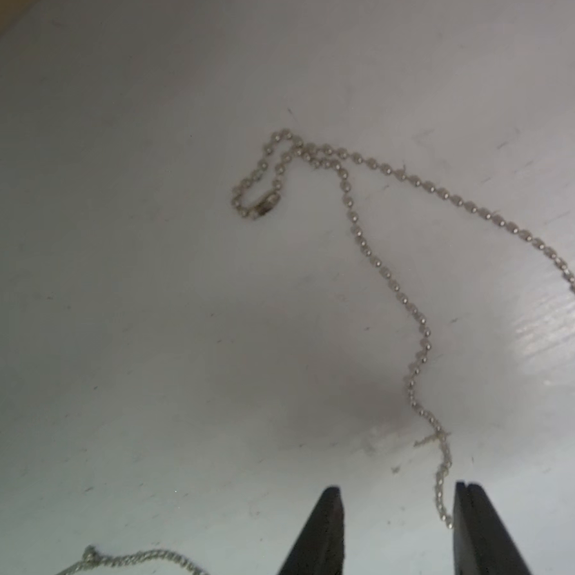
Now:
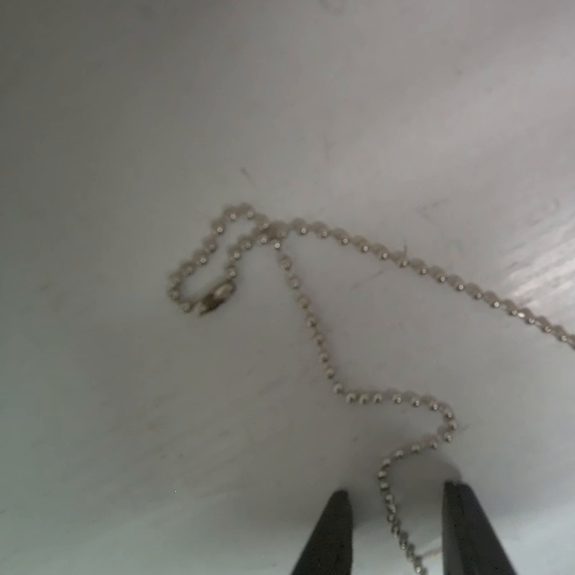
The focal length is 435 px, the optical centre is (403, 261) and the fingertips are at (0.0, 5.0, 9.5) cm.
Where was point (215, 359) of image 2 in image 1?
[263, 255]
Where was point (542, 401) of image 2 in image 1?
[517, 297]
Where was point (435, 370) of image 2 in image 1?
[430, 268]
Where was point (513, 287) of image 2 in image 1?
[487, 197]
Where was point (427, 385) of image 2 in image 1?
[423, 282]
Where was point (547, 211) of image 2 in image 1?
[509, 137]
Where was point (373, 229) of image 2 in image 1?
[380, 152]
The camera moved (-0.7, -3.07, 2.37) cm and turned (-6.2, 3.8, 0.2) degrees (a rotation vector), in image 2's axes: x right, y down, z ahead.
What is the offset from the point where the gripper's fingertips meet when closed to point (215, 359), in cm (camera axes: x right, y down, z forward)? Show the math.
Same point in image 1: (263, 255)
Lens distortion: small
Corrected for the turn = (263, 255) rotated by (6.2, -3.8, -0.2) degrees = (229, 207)
Disparity in y = 207 - 359 = -152 px
Pixels from centre = 207 - 261 = -54 px
Depth = (focal length * move down - pixels from centre * move ahead) / disparity = (435 * (-3.07) - (-54) * 2.37) / (-152) = (-1335.45 - (-127.98)) / (-152) = -1207.47 / (-152) = 7.9 cm
Right of the camera = (x - centre x) * depth / focal length = (215 - 403) * 7.9 / 435 = -3.4 cm
Down from the camera = (y - centre y) * depth / focal length = (359 - 261) * 7.9 / 435 = 1.8 cm
From the fingertips = (right, down, depth) - fingertips = (-3.4, 1.8, 7.9) - (0.0, 5.0, 9.5) = (-3.4, -3.2, -1.6) cm
Would the fingertips close on that exact spot? no
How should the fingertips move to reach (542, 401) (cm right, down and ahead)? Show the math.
Same point in image 1: (517, 297)
Lens distortion: small
Corrected for the turn = (517, 297) rotated by (6.2, -3.8, -0.2) degrees = (486, 249)
Disparity in y = 249 - 401 = -152 px
Pixels from centre = 249 - 261 = -12 px
Depth = (focal length * move down - pixels from centre * move ahead) / disparity = (435 * (-3.07) - (-12) * 2.37) / (-152) = (-1335.45 - (-28.44)) / (-152) = -1307.01 / (-152) = 8.6 cm
Right of the camera ~ 2.8 cm
Down from the camera ~ 2.6 cm
From the fingertips = (right, down, depth) - fingertips = (2.8, 2.6, 8.6) - (0.0, 5.0, 9.5) = (2.8, -2.4, -0.9) cm
Would the fingertips close on that exact spot? no
